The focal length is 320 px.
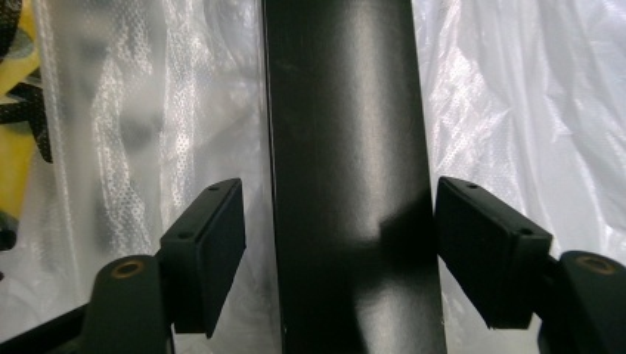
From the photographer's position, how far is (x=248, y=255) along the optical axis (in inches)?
4.87

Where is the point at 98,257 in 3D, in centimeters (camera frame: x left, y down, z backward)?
(7.1, 2.7, -10.6)

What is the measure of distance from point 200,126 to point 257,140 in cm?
2.4

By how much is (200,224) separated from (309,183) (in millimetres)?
29

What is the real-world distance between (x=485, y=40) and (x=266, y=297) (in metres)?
0.147

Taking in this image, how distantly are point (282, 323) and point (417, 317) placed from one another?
35 mm

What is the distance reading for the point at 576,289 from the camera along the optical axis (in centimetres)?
5.6

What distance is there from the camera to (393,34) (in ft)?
0.307

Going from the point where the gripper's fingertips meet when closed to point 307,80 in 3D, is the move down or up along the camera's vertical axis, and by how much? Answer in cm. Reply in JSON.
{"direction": "up", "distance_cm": 3.3}

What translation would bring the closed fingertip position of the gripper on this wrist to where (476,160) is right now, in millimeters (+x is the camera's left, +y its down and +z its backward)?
(-62, -14, -27)

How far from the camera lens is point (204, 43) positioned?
0.417ft

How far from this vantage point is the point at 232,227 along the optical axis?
86 millimetres

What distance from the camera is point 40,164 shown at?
10.4 centimetres

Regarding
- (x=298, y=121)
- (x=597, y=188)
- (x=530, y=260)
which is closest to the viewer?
(x=530, y=260)

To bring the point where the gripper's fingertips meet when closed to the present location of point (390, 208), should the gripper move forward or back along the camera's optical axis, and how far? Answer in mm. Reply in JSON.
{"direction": "back", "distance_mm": 25}

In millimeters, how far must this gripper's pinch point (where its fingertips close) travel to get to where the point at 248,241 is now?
37

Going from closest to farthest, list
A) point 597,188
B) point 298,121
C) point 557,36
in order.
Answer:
point 298,121, point 597,188, point 557,36

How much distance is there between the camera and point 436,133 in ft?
0.458

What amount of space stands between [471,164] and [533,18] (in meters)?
0.078

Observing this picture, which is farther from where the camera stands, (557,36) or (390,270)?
(557,36)

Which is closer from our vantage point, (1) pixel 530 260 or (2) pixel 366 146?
(1) pixel 530 260

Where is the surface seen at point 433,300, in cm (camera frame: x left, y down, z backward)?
(-3.2, 3.3, -8.5)

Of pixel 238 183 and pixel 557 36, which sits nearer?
pixel 238 183

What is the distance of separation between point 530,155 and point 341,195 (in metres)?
0.101

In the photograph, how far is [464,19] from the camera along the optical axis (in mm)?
144

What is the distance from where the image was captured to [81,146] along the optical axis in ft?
0.313

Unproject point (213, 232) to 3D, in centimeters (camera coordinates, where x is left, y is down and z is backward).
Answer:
(2.2, 1.3, -7.3)
